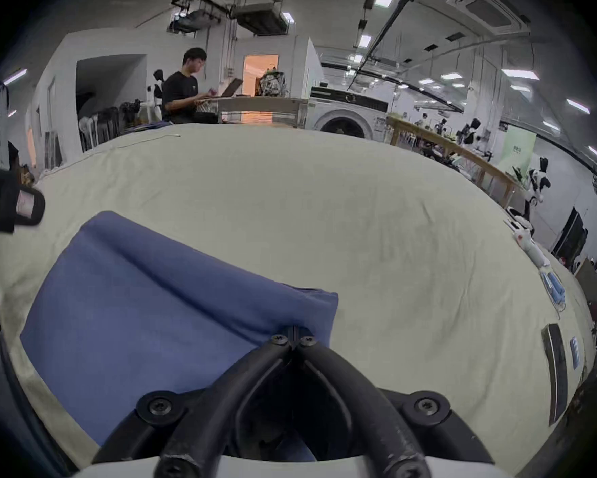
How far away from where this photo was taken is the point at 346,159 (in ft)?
1.449

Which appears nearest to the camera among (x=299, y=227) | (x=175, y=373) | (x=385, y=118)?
(x=175, y=373)

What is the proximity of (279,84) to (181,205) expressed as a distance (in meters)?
1.629

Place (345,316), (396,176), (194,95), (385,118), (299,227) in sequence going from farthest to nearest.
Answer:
(194,95) > (385,118) > (396,176) > (299,227) > (345,316)

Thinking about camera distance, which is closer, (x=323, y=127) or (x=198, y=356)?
(x=198, y=356)

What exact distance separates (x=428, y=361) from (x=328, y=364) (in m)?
0.109

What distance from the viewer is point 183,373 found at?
0.289 feet

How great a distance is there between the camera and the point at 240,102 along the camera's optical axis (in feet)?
4.269

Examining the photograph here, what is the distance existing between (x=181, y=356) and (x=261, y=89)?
1853 millimetres

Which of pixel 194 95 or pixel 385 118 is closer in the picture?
pixel 385 118

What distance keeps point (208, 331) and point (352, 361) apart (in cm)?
10.1

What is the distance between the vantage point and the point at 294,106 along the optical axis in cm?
130.0

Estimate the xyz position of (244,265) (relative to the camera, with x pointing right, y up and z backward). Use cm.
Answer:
(-4.7, -2.3, -16.1)

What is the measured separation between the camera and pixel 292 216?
0.222m

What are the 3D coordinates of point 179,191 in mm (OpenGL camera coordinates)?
(-173, 70, -241)

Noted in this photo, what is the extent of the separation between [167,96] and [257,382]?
79.94 inches

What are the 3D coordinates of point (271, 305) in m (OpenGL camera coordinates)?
(-0.017, -0.041, -0.113)

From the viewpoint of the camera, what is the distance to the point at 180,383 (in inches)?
3.27

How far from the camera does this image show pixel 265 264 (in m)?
0.165

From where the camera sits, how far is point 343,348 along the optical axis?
12.0cm

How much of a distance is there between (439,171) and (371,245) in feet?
2.274

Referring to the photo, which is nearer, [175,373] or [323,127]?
[175,373]

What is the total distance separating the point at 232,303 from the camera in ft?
0.376
